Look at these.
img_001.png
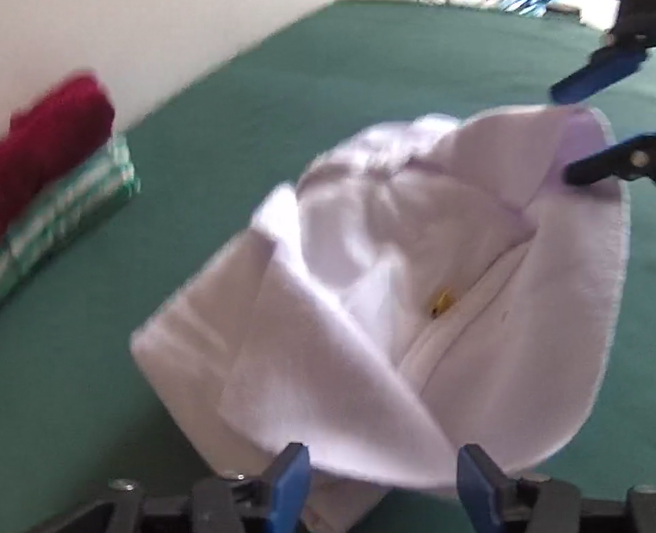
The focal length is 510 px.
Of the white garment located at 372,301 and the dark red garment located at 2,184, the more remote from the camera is the dark red garment.
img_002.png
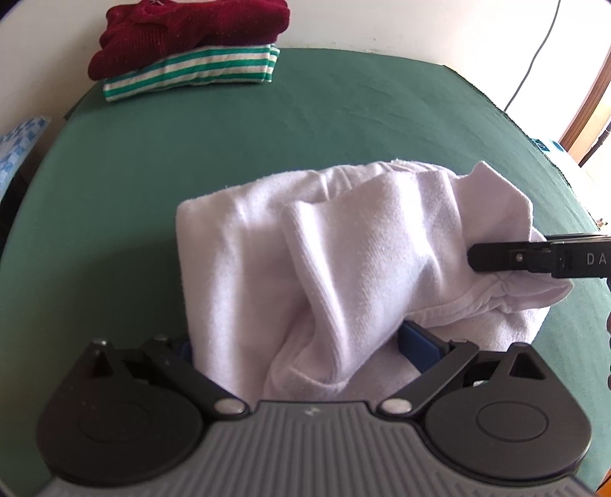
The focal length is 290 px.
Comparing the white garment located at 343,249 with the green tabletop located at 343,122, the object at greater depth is the green tabletop.
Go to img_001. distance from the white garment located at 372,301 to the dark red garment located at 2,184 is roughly 384 mm
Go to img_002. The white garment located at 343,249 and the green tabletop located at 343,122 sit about 243 mm from each other.
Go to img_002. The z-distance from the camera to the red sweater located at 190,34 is 252 mm.
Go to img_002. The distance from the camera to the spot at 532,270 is 136 mm.
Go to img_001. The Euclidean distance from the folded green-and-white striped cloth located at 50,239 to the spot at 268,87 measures 314 mm.
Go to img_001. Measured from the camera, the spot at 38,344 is 387 mm away.
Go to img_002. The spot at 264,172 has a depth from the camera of 240 mm.
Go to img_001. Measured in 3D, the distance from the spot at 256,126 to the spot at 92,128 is 174 mm.
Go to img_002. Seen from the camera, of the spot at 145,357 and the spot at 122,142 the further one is the spot at 122,142.
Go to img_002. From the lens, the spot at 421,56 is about 563 mm away.
